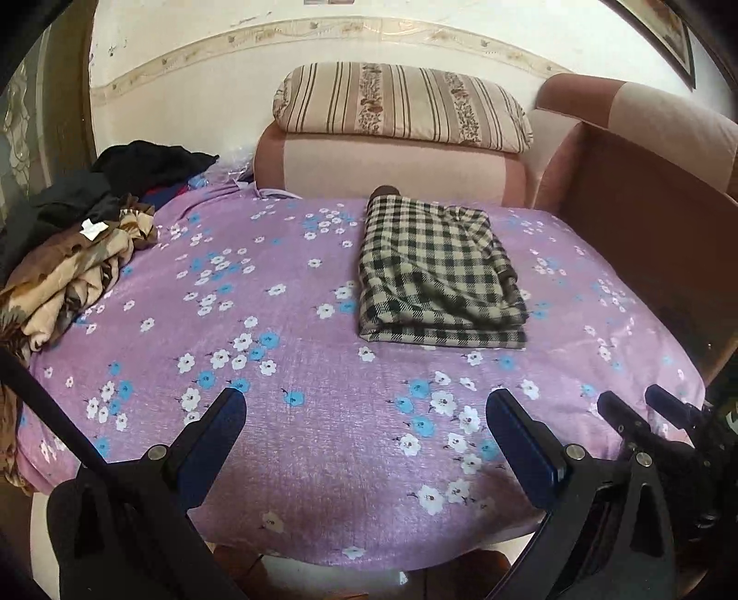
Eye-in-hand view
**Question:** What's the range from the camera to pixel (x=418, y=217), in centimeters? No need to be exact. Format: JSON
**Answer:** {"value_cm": 44}

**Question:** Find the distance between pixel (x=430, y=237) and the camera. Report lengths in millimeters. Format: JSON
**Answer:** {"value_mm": 412}

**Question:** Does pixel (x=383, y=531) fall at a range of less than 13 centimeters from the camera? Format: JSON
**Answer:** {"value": false}

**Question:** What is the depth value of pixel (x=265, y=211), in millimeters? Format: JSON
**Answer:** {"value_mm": 609}

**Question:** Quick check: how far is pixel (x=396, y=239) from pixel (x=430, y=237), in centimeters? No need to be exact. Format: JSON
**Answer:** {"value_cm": 5}

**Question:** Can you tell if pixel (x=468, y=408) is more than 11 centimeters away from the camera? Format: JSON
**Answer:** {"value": true}

